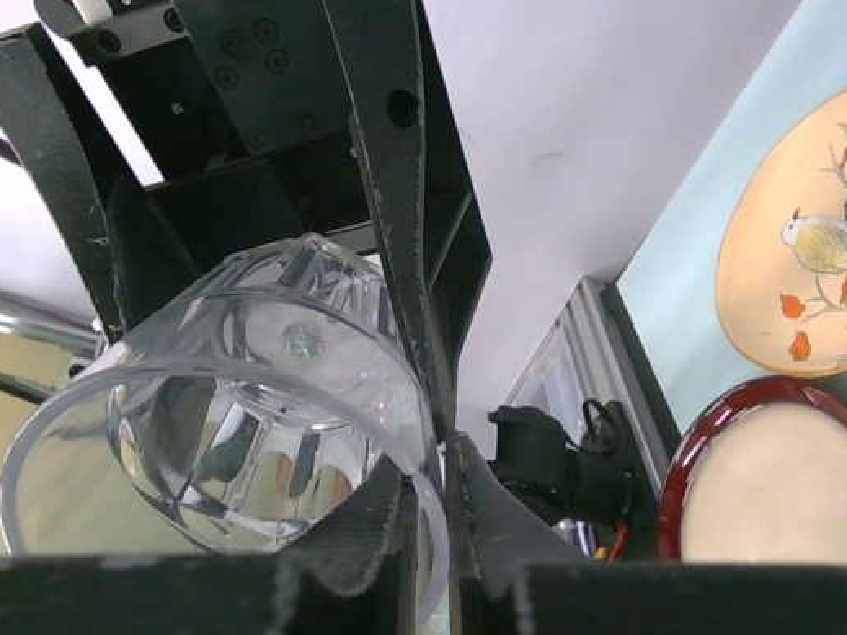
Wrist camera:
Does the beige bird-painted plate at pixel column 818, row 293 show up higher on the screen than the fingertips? yes
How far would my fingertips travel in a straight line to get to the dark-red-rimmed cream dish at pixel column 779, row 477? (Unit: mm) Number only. 358
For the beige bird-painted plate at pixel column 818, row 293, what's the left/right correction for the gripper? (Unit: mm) right 259
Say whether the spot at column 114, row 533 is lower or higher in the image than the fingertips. lower
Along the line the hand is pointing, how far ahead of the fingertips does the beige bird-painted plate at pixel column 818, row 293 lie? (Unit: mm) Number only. 229
